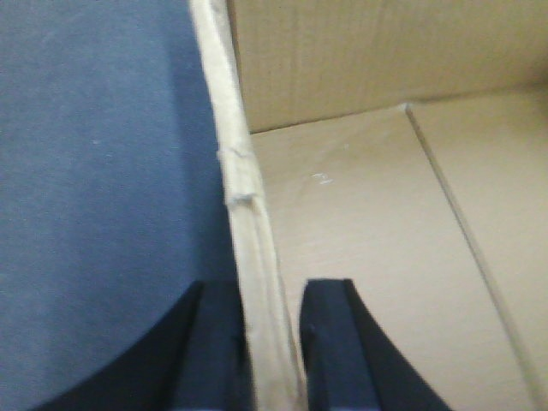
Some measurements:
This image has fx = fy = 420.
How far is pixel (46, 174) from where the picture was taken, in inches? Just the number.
13.9
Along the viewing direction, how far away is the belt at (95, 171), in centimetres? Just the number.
35.5
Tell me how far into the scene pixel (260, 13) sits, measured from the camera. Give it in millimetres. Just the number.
237
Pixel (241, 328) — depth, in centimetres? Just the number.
8.5
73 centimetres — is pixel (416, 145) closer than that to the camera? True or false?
True
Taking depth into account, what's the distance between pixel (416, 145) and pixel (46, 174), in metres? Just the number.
0.302
